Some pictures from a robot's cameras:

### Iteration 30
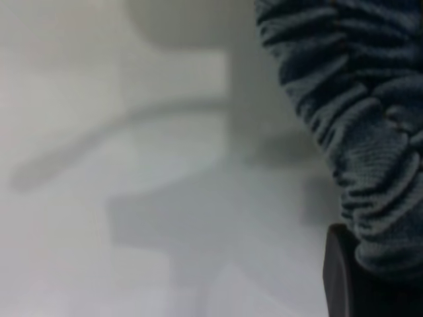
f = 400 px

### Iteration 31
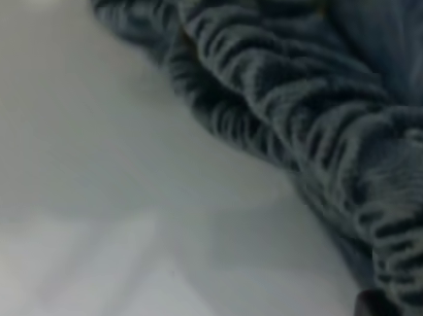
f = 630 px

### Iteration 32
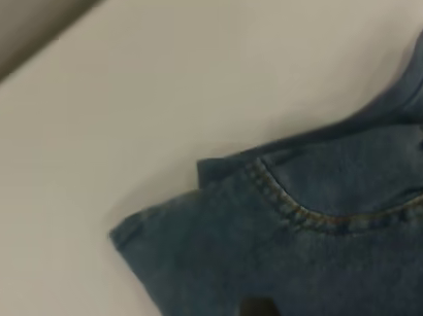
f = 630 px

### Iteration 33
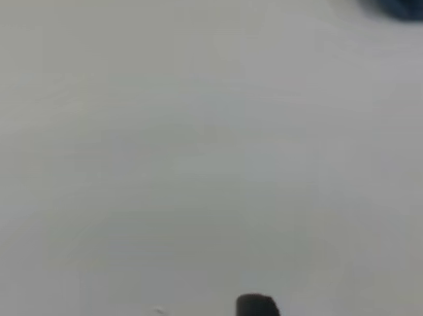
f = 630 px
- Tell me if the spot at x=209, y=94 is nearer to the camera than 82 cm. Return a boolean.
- True
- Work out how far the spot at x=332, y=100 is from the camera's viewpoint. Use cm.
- 46.6 cm.
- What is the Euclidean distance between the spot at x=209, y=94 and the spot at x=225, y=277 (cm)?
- 13.3 cm.
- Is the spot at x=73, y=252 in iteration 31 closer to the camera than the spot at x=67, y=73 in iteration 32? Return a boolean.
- True
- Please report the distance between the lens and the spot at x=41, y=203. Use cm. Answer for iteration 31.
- 28.5 cm.
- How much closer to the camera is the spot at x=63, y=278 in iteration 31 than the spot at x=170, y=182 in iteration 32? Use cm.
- 14.0 cm.
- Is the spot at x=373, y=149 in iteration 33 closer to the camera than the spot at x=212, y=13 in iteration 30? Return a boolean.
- False
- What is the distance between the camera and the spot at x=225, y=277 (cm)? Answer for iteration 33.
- 40.5 cm.
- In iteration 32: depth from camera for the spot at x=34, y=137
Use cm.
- 45.7 cm.
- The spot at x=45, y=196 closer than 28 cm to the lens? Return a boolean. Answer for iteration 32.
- False
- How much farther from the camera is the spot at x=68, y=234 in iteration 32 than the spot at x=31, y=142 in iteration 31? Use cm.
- 14.6 cm.
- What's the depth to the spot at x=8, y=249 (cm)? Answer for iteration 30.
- 25.2 cm.
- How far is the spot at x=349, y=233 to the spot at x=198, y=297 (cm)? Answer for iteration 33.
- 11.0 cm.
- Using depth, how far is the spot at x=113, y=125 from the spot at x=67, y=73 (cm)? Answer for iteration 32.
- 5.6 cm.
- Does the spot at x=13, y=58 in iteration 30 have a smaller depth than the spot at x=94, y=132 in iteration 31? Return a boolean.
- True
